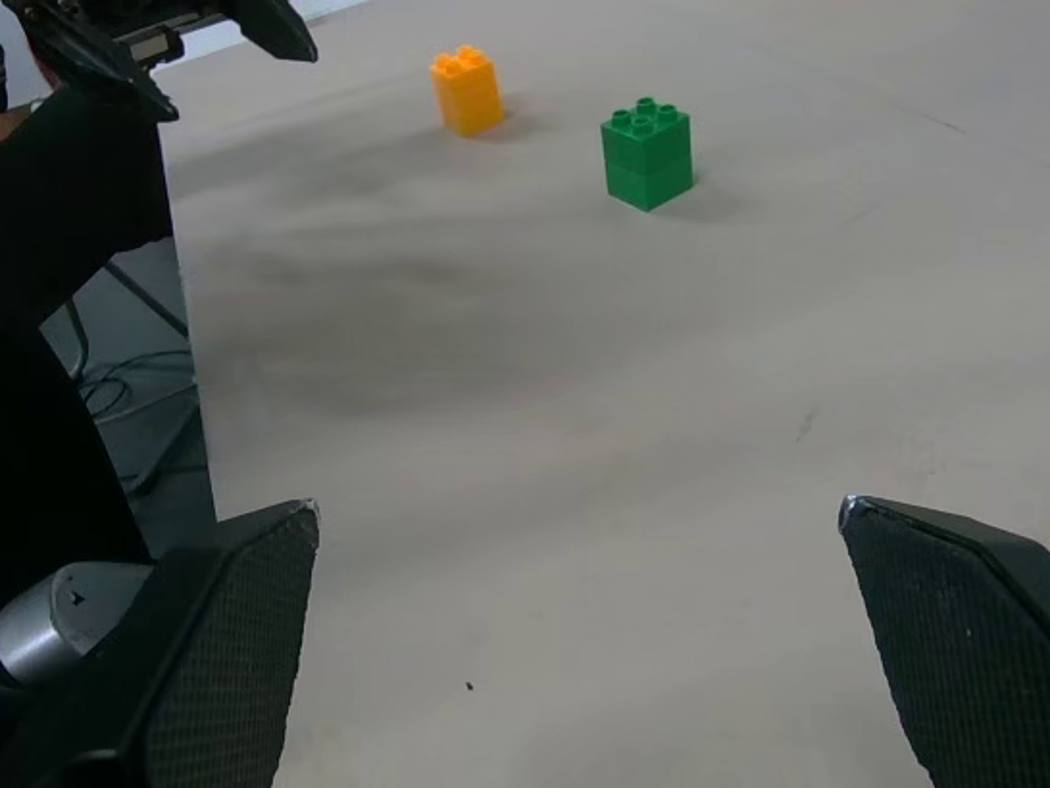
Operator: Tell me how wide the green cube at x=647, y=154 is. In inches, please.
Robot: approximately 1.6 inches
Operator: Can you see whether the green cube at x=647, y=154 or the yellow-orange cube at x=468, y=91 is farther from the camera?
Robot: the yellow-orange cube
